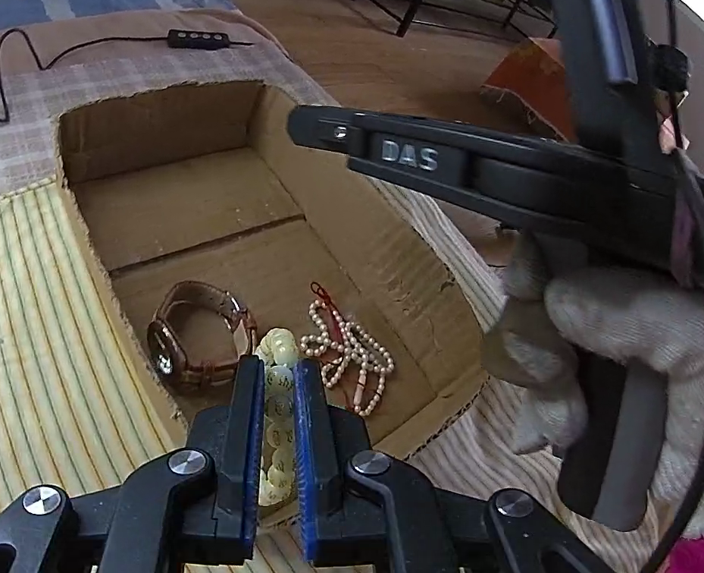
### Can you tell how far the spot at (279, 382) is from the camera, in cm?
Roughly 11.4 centimeters from the viewpoint.

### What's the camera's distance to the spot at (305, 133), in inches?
7.7 inches from the camera.

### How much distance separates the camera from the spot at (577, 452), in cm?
14.9 centimeters from the camera.

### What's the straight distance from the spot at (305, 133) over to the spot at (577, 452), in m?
I get 0.170 meters.

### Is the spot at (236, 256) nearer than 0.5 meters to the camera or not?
yes

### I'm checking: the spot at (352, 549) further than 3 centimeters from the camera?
yes

